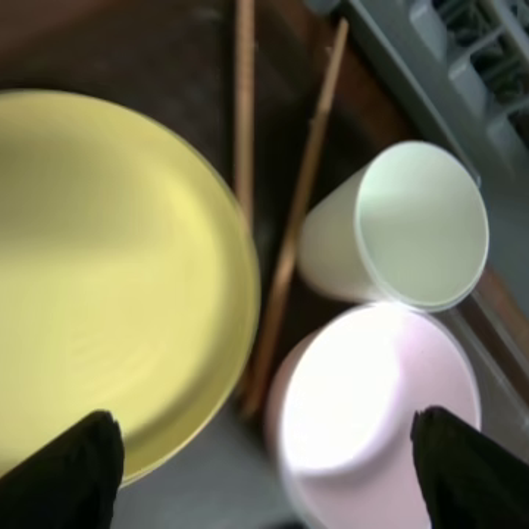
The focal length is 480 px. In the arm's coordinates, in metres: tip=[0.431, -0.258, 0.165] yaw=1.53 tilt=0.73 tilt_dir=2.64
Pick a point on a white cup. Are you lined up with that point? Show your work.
White cup: at (394, 232)
Where the gripper would land if it went straight down: (143, 383)
Gap right in the picture ~ 0.125 m
Gap up in the picture ~ 0.081 m
Picture right, in the arm's axes = (cos(yaw), sin(yaw)) = (cos(1.53), sin(1.53)) = (0.041, 0.999)
Picture up, in the arm's axes = (-sin(yaw), cos(yaw)) = (-0.999, 0.041)
Move = gap right * picture right + gap up * picture up = 0.125 * (0.041, 0.999) + 0.081 * (-0.999, 0.041) = (-0.076, 0.128) m
Goal = tip + move = (0.431, -0.258) + (-0.076, 0.128) = (0.355, -0.130) m
Distance to move = sqrt((-0.076)**2 + 0.128**2) = 0.149 m
Lined up (within 0.02 m)? 0.149 >= 0.02, so no
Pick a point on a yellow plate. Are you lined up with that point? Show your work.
Yellow plate: at (28, 276)
Where the gripper would land if it went straight down: (143, 383)
Gap right in the picture ~ -0.057 m
Gap up in the picture ~ 0.052 m
Picture right, in the arm's axes = (cos(yaw), sin(yaw)) = (cos(1.53), sin(1.53)) = (0.041, 0.999)
Picture up, in the arm's axes = (-sin(yaw), cos(yaw)) = (-0.999, 0.041)
Move = gap right * picture right + gap up * picture up = -0.057 * (0.041, 0.999) + 0.052 * (-0.999, 0.041) = (-0.054, -0.055) m
Goal = tip + move = (0.431, -0.258) + (-0.054, -0.055) = (0.377, -0.313) m
Distance to move = sqrt((-0.054)**2 + (-0.055)**2) = 0.077 m
Lined up (within 0.02 m)? 0.077 >= 0.02, so no
